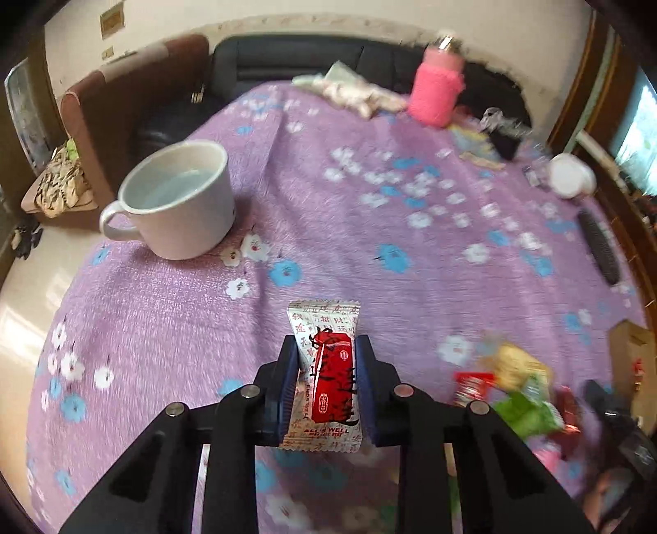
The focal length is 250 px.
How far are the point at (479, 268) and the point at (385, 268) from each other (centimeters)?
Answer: About 9.2 centimeters apart.
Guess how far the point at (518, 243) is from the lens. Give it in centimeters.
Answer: Estimated at 21.3 centimeters.
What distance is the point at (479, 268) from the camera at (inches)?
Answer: Somewhere near 7.7 inches.
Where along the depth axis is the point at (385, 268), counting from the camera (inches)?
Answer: Maybe 7.5 inches.
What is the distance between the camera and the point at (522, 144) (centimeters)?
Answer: Roughly 33.3 centimeters from the viewpoint.
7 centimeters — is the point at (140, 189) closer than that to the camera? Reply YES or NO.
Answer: NO
